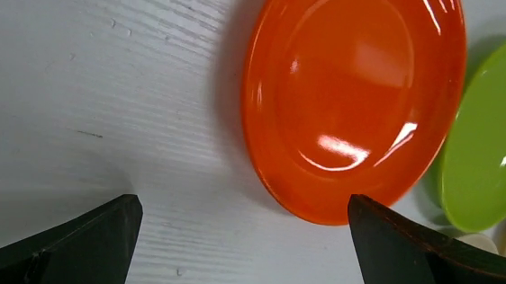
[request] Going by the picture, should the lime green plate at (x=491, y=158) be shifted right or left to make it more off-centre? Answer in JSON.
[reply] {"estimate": "right"}
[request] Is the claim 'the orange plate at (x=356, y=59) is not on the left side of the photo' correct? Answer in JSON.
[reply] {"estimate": "yes"}
